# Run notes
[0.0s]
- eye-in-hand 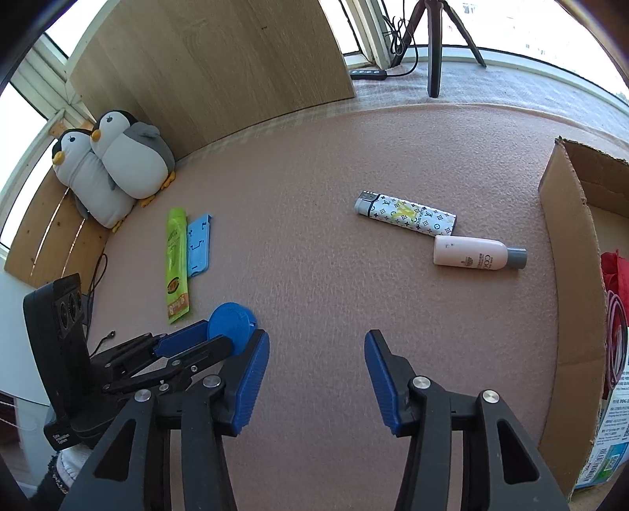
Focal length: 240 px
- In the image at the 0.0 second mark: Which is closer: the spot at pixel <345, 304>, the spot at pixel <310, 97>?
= spot at pixel <345, 304>
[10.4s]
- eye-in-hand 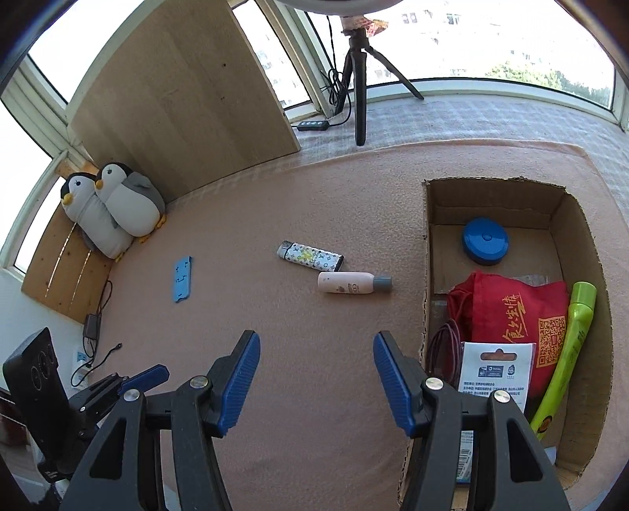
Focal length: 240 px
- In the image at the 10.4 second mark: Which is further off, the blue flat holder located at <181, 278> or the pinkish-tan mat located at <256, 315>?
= blue flat holder
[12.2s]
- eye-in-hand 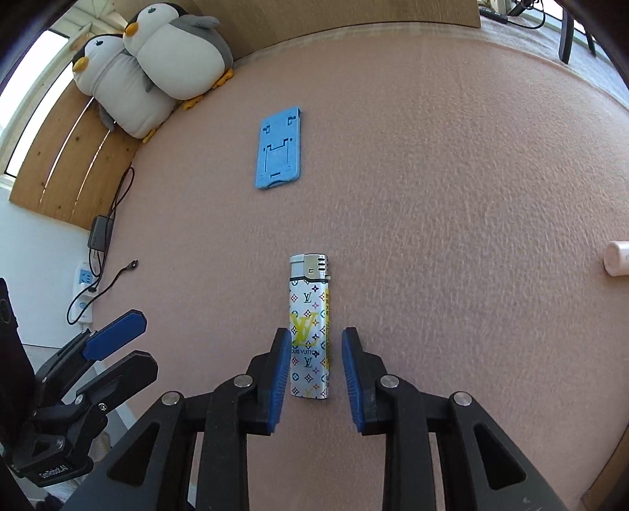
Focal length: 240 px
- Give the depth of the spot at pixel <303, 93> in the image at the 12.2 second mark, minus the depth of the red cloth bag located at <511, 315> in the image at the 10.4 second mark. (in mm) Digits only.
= 54
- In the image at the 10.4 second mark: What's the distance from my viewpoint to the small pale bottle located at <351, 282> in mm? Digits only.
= 230
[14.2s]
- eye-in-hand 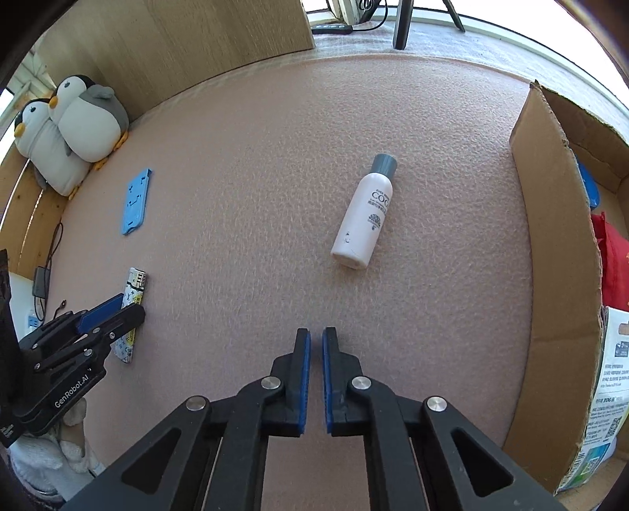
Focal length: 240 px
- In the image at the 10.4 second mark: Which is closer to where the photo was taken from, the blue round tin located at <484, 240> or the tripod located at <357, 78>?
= blue round tin
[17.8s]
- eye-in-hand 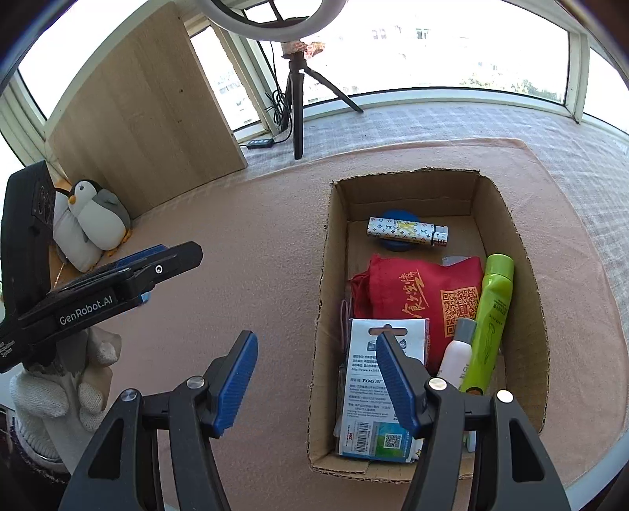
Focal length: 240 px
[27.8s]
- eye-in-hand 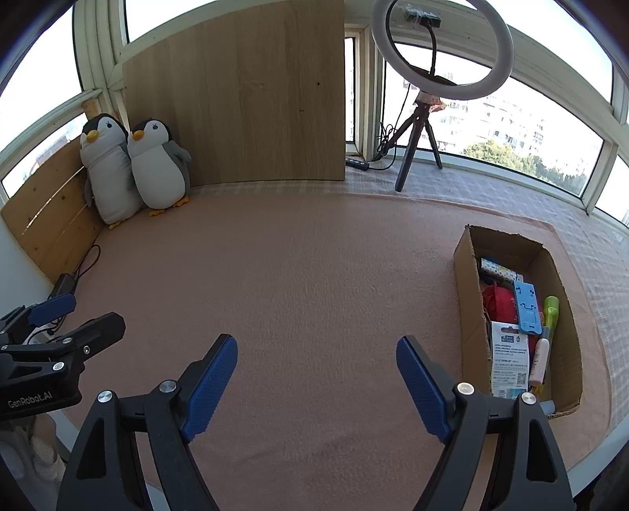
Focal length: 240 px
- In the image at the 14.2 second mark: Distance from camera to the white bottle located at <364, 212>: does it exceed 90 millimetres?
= yes
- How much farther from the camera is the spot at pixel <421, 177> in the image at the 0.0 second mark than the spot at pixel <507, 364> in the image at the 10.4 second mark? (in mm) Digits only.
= 74
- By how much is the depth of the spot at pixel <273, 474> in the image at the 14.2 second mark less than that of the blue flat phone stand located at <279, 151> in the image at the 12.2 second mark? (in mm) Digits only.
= 60
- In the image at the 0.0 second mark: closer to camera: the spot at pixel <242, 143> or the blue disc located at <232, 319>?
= blue disc located at <232, 319>
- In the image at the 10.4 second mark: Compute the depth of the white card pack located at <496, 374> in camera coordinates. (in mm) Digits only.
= 121
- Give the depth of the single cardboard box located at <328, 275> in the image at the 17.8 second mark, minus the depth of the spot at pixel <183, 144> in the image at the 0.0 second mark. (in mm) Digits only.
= -191
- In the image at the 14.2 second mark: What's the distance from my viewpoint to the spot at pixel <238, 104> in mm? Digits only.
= 211
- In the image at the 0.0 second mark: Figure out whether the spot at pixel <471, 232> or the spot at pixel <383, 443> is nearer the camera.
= spot at pixel <383, 443>
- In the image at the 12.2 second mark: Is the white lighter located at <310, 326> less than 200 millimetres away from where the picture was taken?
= yes
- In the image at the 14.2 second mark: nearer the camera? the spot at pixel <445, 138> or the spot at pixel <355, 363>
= spot at pixel <355, 363>
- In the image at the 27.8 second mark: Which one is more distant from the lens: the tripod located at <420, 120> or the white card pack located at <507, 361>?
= tripod
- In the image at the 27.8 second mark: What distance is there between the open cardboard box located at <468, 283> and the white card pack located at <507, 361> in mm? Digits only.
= 113
